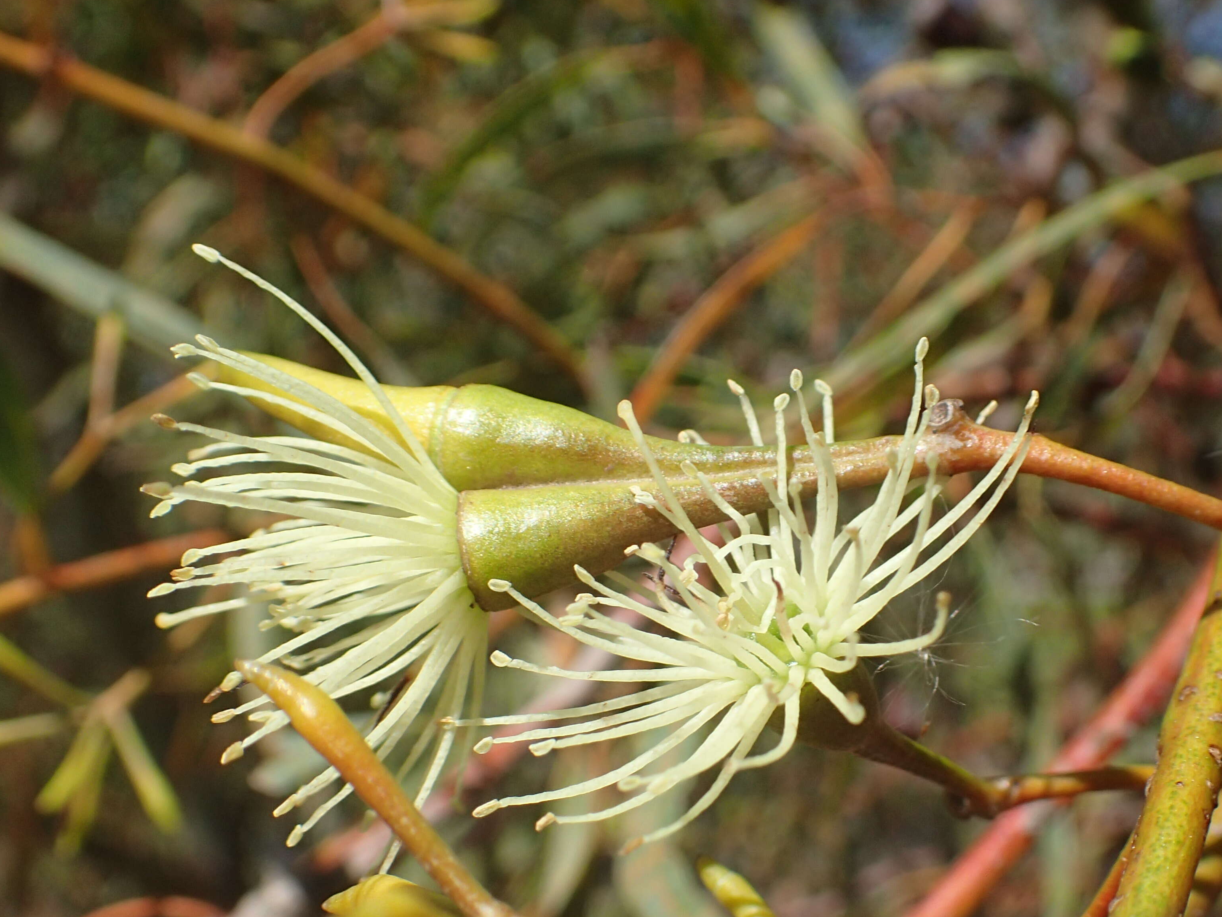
In the comparison between the green gum nut located at [568, 476] and the narrow green leaf located at [64, 273], the closer to the camera is the green gum nut.
The overall length of the green gum nut located at [568, 476] works out to thirty-one millimetres.
At its longest, the eucalyptus flower located at [334, 562] measures roughly twenty-nine millimetres.
The camera is separated from the eucalyptus flower located at [334, 562] by seventy-three millimetres.
